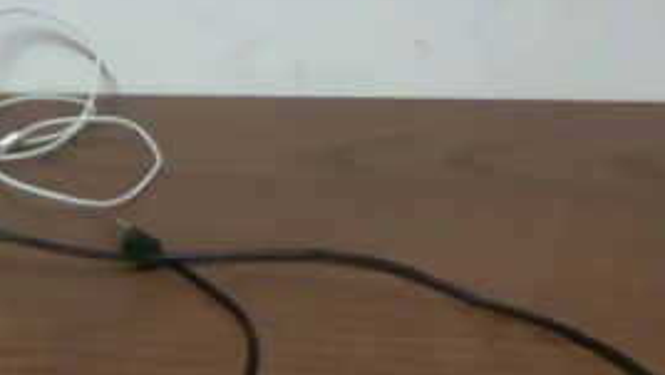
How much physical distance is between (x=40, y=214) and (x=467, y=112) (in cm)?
30.0

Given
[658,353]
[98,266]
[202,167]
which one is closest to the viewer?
[658,353]

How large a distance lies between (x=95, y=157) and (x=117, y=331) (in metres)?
0.187

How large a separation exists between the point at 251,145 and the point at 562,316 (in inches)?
10.04

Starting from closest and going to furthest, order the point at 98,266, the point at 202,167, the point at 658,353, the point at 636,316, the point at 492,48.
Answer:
the point at 658,353 → the point at 636,316 → the point at 98,266 → the point at 202,167 → the point at 492,48

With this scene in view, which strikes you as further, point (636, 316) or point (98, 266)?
point (98, 266)

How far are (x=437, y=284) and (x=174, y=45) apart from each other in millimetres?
307

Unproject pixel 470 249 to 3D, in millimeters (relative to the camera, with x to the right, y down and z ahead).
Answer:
(76, 34, 434)

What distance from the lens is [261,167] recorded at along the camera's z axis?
52.5 cm

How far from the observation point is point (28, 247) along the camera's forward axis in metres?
0.448

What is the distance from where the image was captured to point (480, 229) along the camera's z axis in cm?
45.2

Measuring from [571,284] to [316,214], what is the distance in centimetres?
15.1

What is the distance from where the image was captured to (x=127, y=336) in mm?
379

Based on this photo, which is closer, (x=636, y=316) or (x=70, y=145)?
(x=636, y=316)

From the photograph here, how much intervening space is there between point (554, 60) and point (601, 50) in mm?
35

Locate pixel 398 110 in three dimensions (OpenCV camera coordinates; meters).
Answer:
(0.050, -0.056, 0.601)

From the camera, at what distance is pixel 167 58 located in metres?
0.616

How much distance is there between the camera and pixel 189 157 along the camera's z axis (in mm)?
537

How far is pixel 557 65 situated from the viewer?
599 mm

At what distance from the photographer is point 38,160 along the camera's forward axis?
0.541 meters

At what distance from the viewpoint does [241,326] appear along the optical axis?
384mm

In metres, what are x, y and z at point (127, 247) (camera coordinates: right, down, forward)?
(-0.106, 0.032, 0.431)
